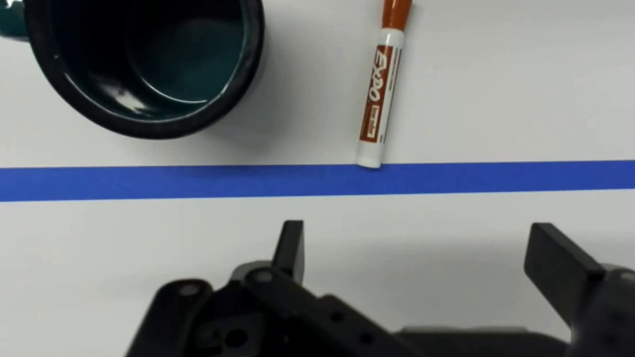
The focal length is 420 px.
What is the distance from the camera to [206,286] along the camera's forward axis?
110mm

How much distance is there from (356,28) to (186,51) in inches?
4.44

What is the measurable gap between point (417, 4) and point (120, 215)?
0.255 meters

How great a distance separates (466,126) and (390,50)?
0.081 meters

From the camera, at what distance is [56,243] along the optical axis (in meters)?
0.305

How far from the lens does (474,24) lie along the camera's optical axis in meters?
0.289

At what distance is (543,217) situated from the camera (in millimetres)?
321

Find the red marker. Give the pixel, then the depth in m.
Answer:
(379, 85), 0.284 m

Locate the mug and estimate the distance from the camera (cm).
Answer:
(151, 45), 26.0 cm

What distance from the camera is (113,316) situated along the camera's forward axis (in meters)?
0.319

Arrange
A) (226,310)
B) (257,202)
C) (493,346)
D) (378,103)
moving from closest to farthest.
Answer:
1. (493,346)
2. (226,310)
3. (378,103)
4. (257,202)

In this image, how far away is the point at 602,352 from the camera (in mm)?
76

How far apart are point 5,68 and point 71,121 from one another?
4.9 centimetres

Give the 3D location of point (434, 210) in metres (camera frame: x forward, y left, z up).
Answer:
(0.316, -0.090, -0.025)

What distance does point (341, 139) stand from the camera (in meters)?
0.301

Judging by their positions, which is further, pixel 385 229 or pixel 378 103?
pixel 385 229

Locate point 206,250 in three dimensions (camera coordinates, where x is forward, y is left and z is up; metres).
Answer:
(0.312, 0.082, -0.053)

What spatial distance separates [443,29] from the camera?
11.38 inches

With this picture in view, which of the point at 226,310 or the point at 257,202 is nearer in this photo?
the point at 226,310
